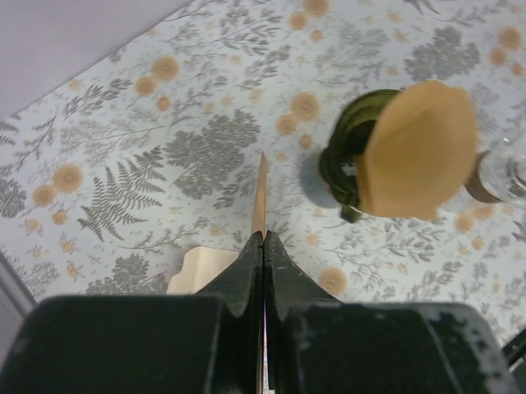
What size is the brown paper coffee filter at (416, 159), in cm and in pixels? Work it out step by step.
Real span ≈ 11.8 cm
Endpoints: (385, 216), (456, 87)
Span in the image = √((456 − 385)² + (216 − 87)²) = 147 px
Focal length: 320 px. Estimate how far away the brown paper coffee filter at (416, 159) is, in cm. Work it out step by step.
Distance from the camera = focal length × real span / span in the image = 320 × 11.8 / 147 = 25.7 cm
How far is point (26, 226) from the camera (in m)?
0.450
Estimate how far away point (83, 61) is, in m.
0.469
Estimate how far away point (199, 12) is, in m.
0.498
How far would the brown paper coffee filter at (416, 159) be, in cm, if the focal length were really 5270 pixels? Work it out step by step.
Distance from the camera = focal length × real span / span in the image = 5270 × 11.8 / 147 = 423.0 cm
